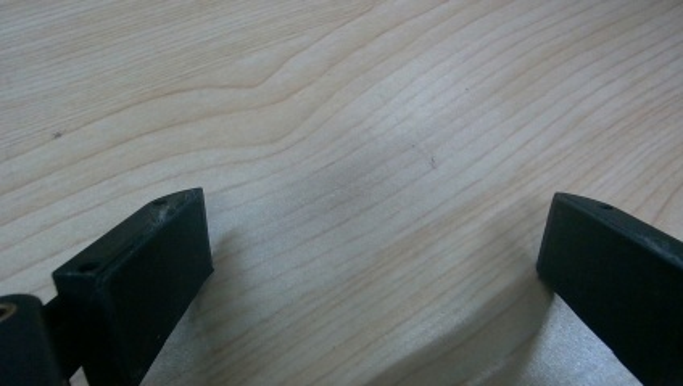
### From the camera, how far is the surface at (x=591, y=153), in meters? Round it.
0.11 m, roughly.

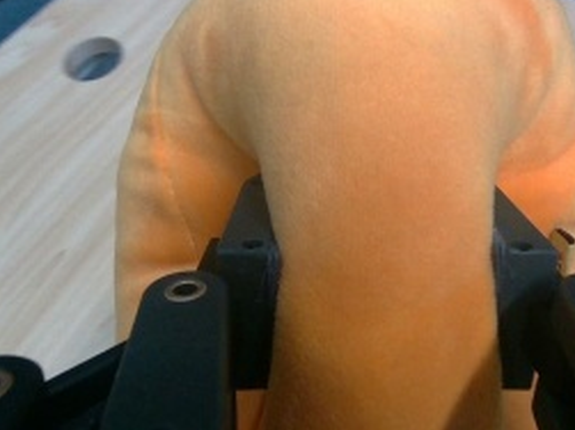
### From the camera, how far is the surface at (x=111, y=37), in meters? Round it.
0.43 m, roughly.

